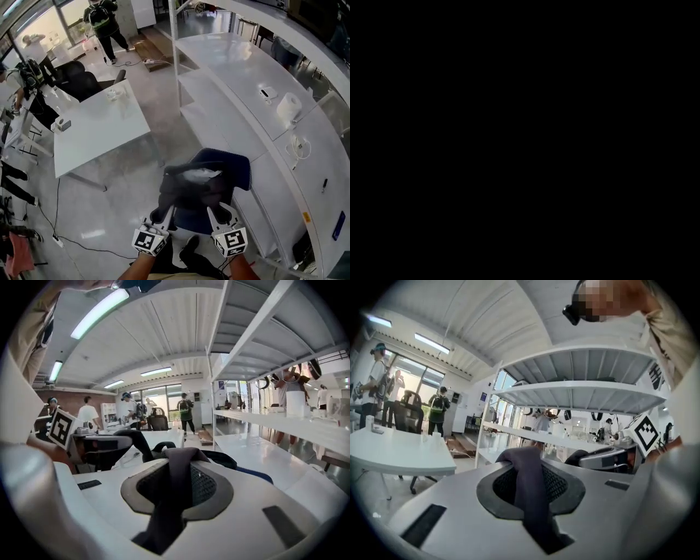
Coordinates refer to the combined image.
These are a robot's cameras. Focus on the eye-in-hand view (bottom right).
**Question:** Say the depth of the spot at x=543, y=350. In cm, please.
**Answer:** The camera is 140.6 centimetres from the spot at x=543, y=350.

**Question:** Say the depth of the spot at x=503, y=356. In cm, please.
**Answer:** The camera is 201.4 centimetres from the spot at x=503, y=356.

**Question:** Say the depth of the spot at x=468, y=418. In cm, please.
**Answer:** The camera is 336.4 centimetres from the spot at x=468, y=418.

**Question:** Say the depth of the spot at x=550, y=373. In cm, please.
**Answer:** The camera is 106.0 centimetres from the spot at x=550, y=373.

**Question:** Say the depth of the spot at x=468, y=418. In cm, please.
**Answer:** The camera is 338.1 centimetres from the spot at x=468, y=418.

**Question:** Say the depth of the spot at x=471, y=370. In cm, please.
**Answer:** The camera is 283.1 centimetres from the spot at x=471, y=370.

